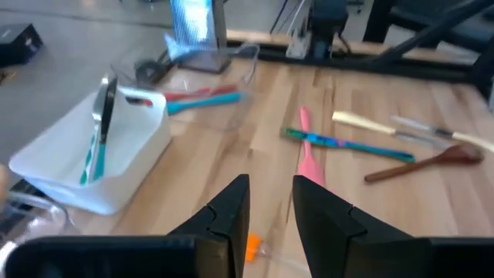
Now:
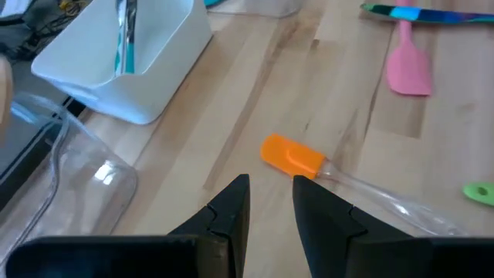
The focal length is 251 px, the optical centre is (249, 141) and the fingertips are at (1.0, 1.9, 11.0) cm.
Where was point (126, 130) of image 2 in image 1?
[91, 219]
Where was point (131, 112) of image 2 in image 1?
[100, 205]
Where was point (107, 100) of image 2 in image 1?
[85, 196]
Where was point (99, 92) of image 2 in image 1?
[81, 190]
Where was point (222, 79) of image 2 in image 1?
[180, 177]
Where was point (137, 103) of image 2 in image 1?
[108, 198]
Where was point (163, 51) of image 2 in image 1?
[136, 156]
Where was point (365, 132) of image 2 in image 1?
[287, 217]
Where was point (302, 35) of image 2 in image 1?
[241, 145]
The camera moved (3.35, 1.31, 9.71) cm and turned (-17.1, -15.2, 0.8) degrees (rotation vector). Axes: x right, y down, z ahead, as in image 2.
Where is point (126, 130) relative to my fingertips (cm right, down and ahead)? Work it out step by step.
Same point in image 1: (91, 219)
Lens distortion: small
With the camera's turn undone = (91, 219) rotated by (17.1, 15.2, -0.8) degrees = (177, 139)
Parallax in x = 177 − 126 = 51 px
Pixels from centre = 177 − 249 = -72 px
Depth = (focal length × move right − pixels from centre × move ahead) / parallax = (251 × 3.35 − (-72) × 9.71) / 51 = (840.85 − (-699.12)) / 51 = 1539.97 / 51 = 30.2 cm
Right of the camera = (x − centre x) × depth / focal length = (126 − 249) × 30.2 / 251 = -14.8 cm
Down from the camera = (y − centre y) × depth / focal length = (130 − 141) × 30.2 / 251 = -1.3 cm
Offset = (right, down, depth) − fingertips = (-14.8, -1.3, 30.2) − (1.0, 1.9, 11.0) = (-15.8, -3.2, 19.2) cm
If I closed now, would that point be between the fingertips? no
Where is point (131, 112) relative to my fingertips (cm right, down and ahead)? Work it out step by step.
Same point in image 1: (100, 205)
Lens distortion: small
With the camera's turn undone = (100, 205) rotated by (17.1, 15.2, -0.8) degrees = (183, 127)
Parallax in x = 183 − 131 = 52 px
Pixels from centre = 183 − 249 = -66 px
Depth = (focal length × move right − pixels from centre × move ahead) / parallax = (251 × 3.35 − (-66) × 9.71) / 52 = (840.85 − (-640.86)) / 52 = 1481.71 / 52 = 28.5 cm
Right of the camera = (x − centre x) × depth / focal length = (131 − 249) × 28.5 / 251 = -13.4 cm
Down from the camera = (y − centre y) × depth / focal length = (112 − 141) × 28.5 / 251 = -3.3 cm
Offset = (right, down, depth) − fingertips = (-13.4, -3.3, 28.5) − (1.0, 1.9, 11.0) = (-14.4, -5.2, 17.5) cm
If I closed now, would that point be between the fingertips? no
